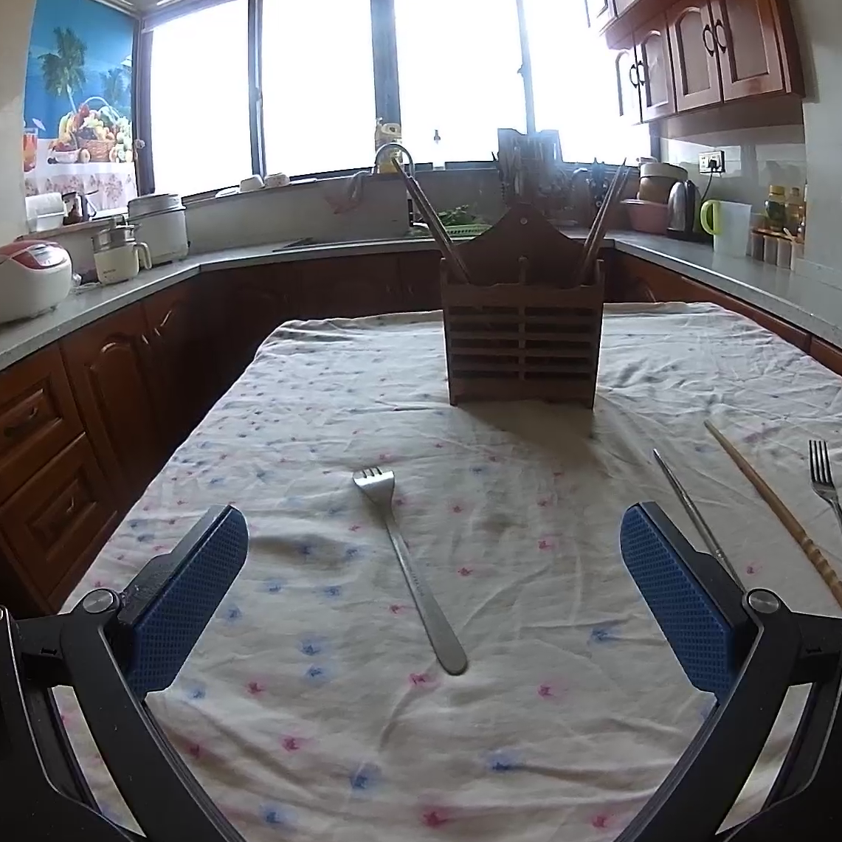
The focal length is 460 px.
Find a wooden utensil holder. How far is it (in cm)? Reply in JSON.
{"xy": [519, 342], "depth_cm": 40.4}
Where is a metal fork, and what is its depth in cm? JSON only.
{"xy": [375, 482], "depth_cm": 30.3}
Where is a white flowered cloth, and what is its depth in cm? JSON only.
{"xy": [313, 711], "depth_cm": 15.6}
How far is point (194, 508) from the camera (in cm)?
29.3
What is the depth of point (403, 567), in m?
0.243
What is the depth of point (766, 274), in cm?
80.4
